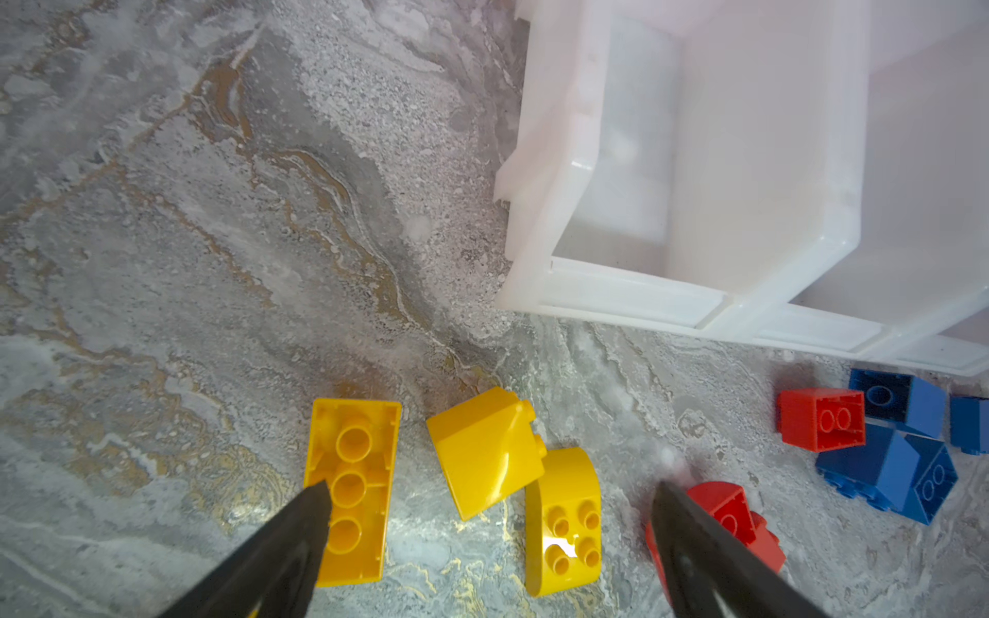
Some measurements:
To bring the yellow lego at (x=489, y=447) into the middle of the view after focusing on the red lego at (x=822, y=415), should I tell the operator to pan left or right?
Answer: left
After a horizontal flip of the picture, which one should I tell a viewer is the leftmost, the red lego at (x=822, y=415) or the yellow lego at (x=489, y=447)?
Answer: the red lego
